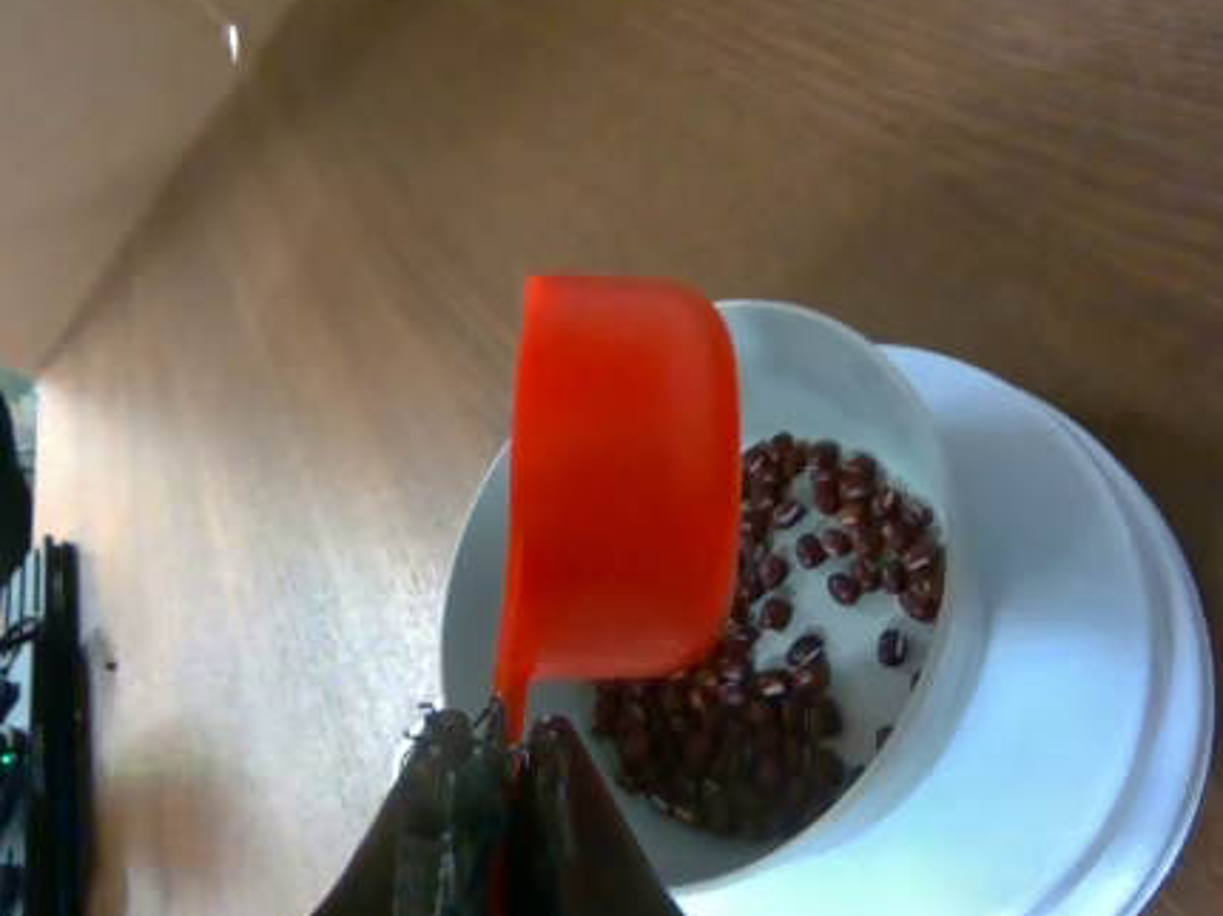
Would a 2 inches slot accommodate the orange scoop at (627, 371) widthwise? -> Yep
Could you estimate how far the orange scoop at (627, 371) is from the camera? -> About 10 centimetres
